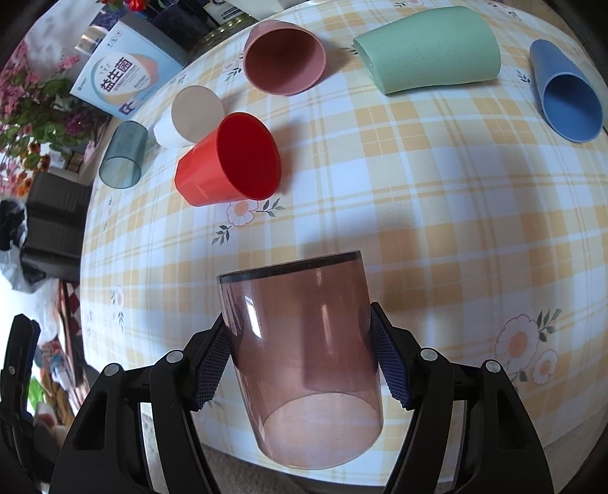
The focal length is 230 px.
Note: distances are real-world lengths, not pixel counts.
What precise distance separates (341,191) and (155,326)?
8.85 inches

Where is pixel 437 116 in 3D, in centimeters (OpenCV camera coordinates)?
(10.2, -10.0, 13.0)

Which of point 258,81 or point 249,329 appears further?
point 258,81

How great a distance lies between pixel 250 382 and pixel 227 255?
0.114 metres

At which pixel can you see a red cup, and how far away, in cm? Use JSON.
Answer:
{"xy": [227, 162], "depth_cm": 13.5}

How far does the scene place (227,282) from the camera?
8.8cm

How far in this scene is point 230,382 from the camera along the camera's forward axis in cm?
16.3

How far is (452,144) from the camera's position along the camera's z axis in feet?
0.409

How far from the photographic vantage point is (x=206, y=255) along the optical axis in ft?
0.622

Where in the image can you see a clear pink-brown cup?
(304, 353)

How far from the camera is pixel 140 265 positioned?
23.5 cm

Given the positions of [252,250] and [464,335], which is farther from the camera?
[252,250]

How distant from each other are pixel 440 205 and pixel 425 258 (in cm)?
3.5

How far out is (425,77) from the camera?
4.50 inches

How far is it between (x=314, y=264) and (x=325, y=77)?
0.191 metres

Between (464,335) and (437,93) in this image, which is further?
(437,93)

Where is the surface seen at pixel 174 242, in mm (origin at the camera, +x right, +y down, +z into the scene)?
(-125, -10, 211)

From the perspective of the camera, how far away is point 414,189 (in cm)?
13.2

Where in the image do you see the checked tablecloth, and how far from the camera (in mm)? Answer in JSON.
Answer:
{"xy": [436, 236], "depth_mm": 123}

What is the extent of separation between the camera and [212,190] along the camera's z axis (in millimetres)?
143
